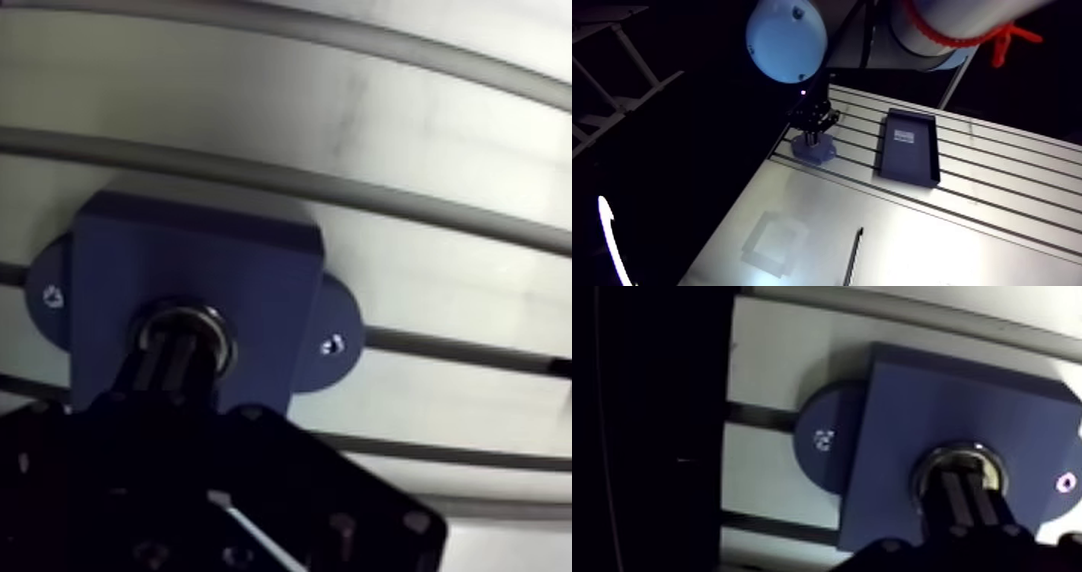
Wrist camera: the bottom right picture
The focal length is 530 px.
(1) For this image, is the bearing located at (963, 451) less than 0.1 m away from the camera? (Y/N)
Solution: N.
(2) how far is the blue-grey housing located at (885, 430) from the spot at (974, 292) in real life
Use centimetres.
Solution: The distance is about 6 cm.
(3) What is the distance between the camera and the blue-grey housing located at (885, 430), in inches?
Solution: Roughly 7 in from the viewpoint.
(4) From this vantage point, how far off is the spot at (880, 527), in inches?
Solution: I'd say 7 in.
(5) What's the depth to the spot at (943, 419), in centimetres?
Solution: It's 17 cm away.
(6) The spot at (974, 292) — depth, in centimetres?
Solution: Roughly 17 cm from the viewpoint.
